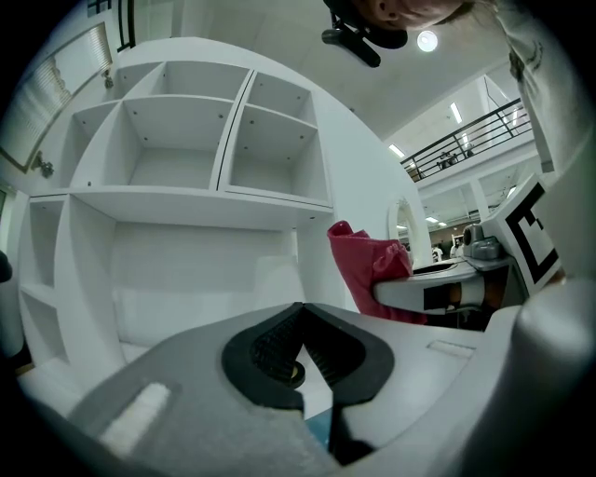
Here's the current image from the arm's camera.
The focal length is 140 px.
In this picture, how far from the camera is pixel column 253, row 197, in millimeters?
272mm.
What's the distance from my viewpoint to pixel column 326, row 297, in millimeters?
379mm.
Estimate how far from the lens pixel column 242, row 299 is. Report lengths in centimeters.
44.8cm.
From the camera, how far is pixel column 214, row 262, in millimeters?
430mm.
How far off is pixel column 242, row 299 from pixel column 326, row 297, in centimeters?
28.7cm.
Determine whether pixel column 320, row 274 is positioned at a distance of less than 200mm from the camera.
No.
